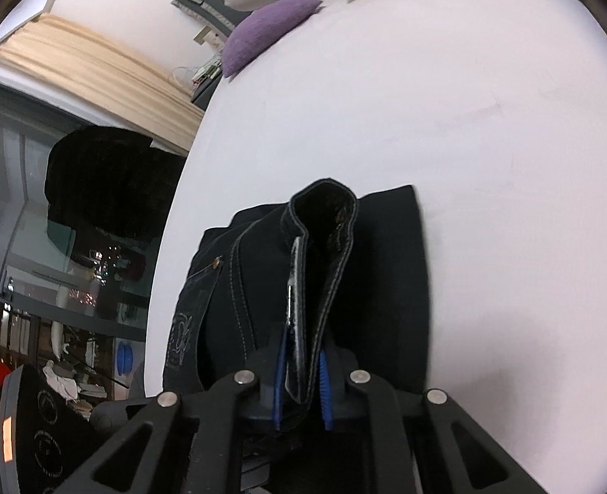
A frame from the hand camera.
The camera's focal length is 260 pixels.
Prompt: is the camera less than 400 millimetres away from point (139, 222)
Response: no

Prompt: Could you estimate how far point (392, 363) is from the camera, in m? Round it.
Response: 0.13 metres

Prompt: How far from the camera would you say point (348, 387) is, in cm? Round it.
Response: 7 centimetres

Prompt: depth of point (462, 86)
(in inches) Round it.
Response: 7 inches

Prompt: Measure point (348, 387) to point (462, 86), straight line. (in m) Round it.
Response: 0.27 metres

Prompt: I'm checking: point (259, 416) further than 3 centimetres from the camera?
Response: yes

